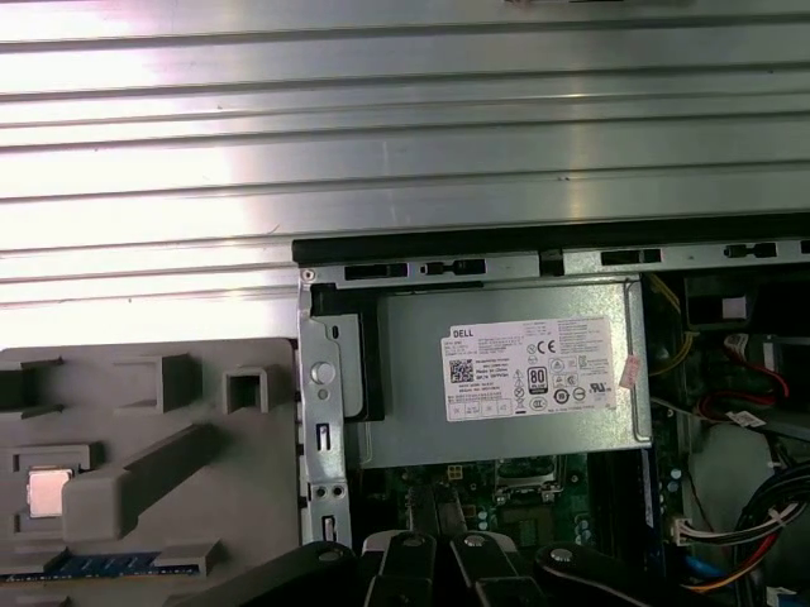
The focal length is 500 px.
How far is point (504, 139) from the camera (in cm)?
39.1
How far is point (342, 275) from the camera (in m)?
0.214
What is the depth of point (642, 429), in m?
0.226
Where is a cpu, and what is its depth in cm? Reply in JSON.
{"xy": [49, 490], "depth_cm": 35.0}
